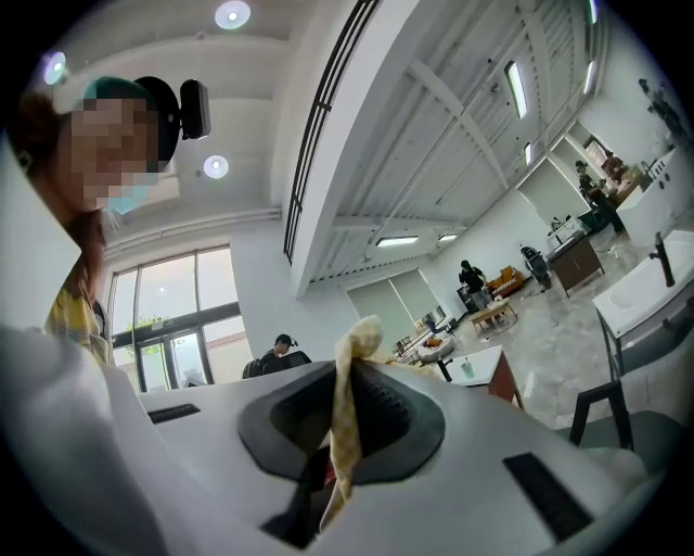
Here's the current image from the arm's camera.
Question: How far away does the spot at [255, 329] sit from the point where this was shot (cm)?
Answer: 286.8 centimetres

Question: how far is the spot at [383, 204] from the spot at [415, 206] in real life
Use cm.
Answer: 88.6 centimetres

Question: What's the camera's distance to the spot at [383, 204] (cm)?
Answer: 243.4 centimetres

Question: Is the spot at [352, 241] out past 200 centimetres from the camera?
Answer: Yes

